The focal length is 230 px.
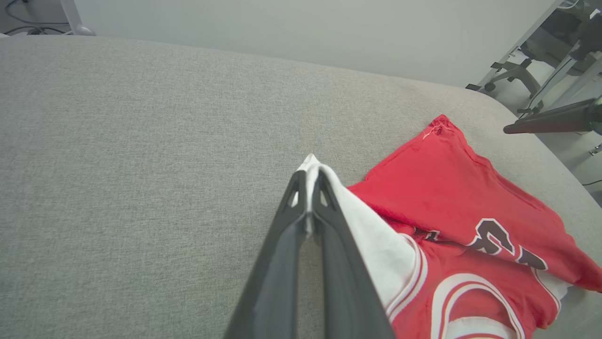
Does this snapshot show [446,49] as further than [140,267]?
Yes

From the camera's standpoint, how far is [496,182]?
314mm

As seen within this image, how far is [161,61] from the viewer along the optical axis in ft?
0.960

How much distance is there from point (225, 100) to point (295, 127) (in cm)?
8.9

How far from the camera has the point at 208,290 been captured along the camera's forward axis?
0.161m

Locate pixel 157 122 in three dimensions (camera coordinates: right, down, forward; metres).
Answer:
(-0.144, -0.040, 0.229)

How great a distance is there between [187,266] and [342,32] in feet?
1.913

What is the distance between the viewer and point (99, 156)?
193mm

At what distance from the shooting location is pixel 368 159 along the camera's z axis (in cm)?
27.8

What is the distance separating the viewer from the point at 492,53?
2.161 feet

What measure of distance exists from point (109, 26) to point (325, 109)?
53.1 centimetres

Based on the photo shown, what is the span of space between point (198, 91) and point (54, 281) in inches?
8.41

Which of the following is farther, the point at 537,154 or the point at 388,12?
the point at 388,12

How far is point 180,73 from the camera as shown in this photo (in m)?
0.286

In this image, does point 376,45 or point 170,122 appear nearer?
point 170,122

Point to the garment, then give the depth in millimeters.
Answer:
[451, 174], 301 millimeters

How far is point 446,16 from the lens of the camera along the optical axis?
0.554 m

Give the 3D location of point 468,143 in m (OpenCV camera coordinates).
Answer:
(0.281, -0.031, 0.379)
